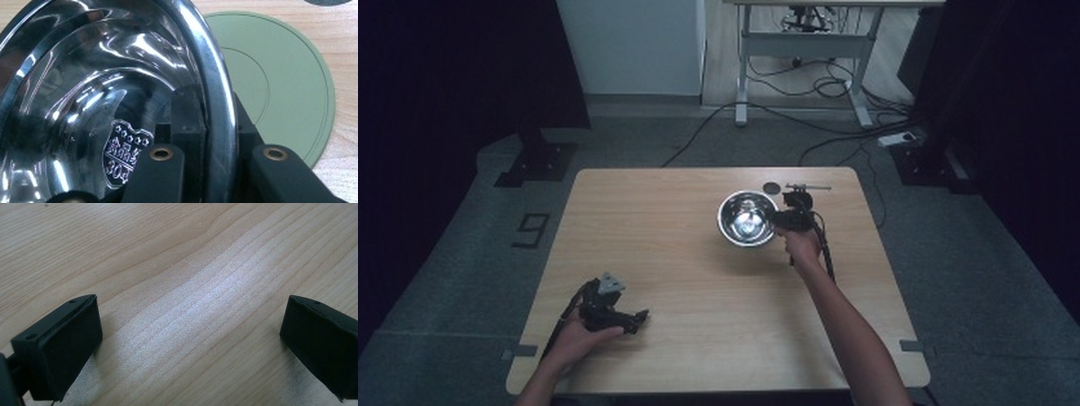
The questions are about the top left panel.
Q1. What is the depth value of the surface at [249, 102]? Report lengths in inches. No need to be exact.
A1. Approx. 7 inches

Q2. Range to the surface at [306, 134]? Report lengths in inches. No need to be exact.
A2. Approx. 7 inches

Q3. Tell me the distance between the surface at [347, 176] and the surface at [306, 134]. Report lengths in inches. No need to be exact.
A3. Approx. 1 inch

